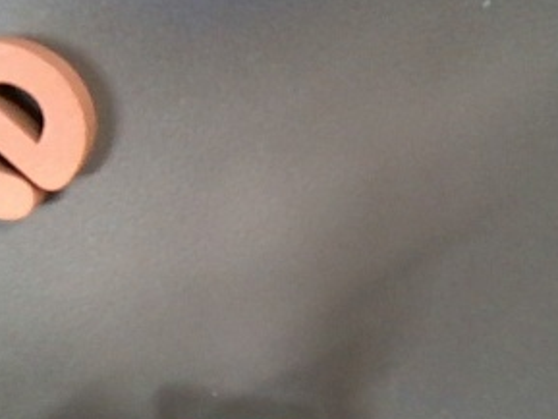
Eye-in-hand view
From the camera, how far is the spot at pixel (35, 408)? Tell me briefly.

Maybe 0.137 m.

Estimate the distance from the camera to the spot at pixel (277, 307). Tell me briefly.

Approximately 0.135 m.

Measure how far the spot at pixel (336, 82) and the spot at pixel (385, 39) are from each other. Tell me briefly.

0.010 m or so.

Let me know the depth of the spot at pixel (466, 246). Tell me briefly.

Roughly 0.134 m.

